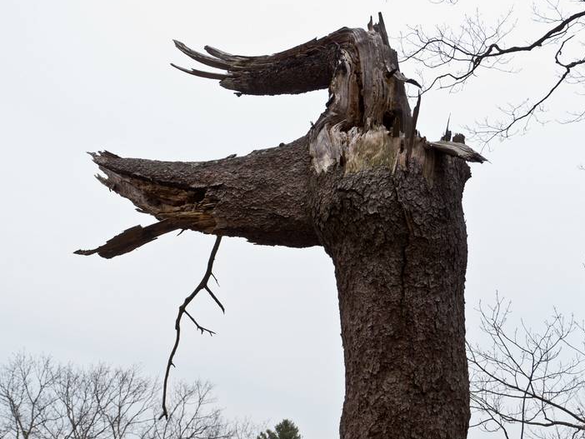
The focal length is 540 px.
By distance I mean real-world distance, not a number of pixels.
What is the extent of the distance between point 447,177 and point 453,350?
26.9 inches

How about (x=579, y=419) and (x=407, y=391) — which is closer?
(x=407, y=391)

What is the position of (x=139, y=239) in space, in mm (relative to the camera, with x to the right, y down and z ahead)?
(-805, 105, 2835)

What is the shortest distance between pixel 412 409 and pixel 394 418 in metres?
0.07

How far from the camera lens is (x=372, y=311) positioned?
197cm

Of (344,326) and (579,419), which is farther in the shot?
(579,419)

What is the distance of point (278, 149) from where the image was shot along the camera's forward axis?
2564 millimetres

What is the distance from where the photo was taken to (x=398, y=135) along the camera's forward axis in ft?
7.37

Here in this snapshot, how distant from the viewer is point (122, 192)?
9.01 feet

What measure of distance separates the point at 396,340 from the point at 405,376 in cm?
13

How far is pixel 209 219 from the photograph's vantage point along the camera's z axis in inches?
101

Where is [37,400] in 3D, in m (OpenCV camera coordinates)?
(-8.82, 6.24, 18.38)

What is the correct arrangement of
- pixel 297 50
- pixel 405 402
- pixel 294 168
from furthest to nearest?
1. pixel 297 50
2. pixel 294 168
3. pixel 405 402

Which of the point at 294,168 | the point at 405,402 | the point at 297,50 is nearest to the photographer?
the point at 405,402

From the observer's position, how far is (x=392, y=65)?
2641 millimetres

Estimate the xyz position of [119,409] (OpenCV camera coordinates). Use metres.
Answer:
(-5.82, 6.39, 17.89)

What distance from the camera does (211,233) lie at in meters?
2.62

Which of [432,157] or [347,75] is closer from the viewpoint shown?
[432,157]

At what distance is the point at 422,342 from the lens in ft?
6.25

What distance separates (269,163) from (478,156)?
94cm

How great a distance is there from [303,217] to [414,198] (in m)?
0.53

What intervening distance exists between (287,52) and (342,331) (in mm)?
1590

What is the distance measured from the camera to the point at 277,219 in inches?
95.1
